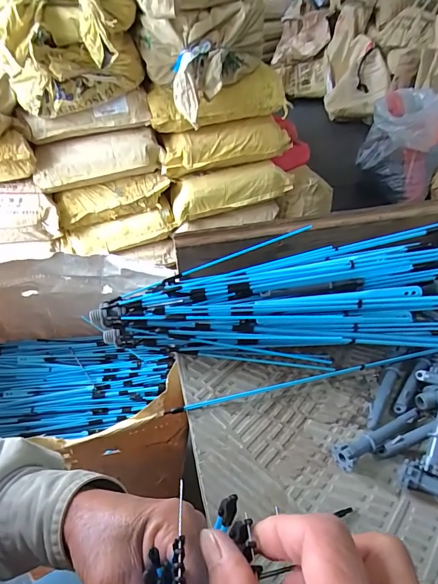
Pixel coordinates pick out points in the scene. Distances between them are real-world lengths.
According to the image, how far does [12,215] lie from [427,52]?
87.48 inches

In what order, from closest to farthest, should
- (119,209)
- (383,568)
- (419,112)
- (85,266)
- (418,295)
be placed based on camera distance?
(383,568) → (418,295) → (85,266) → (119,209) → (419,112)

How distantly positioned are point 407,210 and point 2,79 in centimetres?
106.7

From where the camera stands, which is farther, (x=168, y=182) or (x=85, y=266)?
(x=168, y=182)

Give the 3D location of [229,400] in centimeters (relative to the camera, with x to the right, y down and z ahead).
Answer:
(0.9, 10.2, 35.7)

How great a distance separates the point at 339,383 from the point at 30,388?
1.540 ft

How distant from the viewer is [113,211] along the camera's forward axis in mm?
1308

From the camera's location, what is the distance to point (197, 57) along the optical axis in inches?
41.82

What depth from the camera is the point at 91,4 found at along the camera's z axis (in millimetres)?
913

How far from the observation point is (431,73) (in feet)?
6.81

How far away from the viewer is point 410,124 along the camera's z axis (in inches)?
74.34

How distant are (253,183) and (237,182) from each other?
0.06m

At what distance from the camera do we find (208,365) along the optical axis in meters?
0.39

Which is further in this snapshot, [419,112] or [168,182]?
[419,112]

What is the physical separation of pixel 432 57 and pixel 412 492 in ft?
8.09

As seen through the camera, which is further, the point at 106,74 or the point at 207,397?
the point at 106,74

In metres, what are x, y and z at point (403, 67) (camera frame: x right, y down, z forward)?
(1.029, -1.250, 2.310)

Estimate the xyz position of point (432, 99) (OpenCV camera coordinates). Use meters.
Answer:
(1.025, -0.919, 1.982)

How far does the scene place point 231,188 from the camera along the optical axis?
4.395 ft

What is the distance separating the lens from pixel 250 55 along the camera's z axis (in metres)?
1.17

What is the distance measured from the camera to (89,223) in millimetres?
1305

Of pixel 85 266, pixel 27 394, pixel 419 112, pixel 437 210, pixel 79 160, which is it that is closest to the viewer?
pixel 437 210

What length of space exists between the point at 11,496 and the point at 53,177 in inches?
43.64
